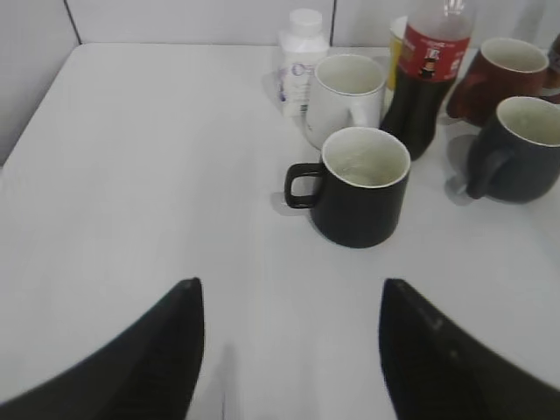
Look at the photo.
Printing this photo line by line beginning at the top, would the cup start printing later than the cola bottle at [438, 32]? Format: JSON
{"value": "yes"}

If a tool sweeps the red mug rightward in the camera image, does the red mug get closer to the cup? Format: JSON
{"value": "no"}

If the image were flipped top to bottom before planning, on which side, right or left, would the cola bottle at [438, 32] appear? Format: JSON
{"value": "right"}

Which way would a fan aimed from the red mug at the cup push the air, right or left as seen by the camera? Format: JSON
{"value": "left"}

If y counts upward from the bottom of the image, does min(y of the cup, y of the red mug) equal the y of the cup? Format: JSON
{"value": "yes"}

